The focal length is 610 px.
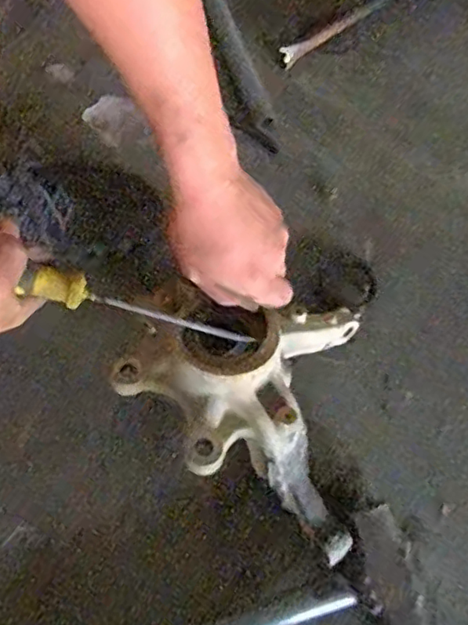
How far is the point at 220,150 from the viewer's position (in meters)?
0.426

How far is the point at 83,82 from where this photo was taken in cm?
68.6

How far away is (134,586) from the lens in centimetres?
51.8

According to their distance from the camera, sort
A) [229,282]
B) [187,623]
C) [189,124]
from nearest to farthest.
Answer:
[189,124] < [229,282] < [187,623]

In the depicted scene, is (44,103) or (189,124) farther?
(44,103)

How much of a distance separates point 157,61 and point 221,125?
0.065 meters

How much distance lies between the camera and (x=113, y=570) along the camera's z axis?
20.59 inches

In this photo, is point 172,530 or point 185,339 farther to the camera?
point 172,530

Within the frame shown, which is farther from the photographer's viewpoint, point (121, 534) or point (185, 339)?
point (121, 534)

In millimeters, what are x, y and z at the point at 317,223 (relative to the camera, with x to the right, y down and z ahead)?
(89, -97, 675)

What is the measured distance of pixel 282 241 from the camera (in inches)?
18.59

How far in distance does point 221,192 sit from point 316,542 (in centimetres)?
29.3

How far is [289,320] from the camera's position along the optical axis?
530 millimetres

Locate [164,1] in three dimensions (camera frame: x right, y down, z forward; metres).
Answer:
(-0.042, -0.189, 0.361)

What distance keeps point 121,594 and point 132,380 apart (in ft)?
0.593

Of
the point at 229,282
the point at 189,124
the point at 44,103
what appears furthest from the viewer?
the point at 44,103

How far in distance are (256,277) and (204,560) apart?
256mm

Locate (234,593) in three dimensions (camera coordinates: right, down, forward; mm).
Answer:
(-1, 235, 518)

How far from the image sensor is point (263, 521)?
0.537 metres

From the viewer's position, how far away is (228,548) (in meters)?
0.534

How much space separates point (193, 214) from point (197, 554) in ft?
0.978

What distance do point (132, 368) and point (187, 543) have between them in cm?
16.3

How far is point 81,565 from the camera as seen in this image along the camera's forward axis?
52.0cm
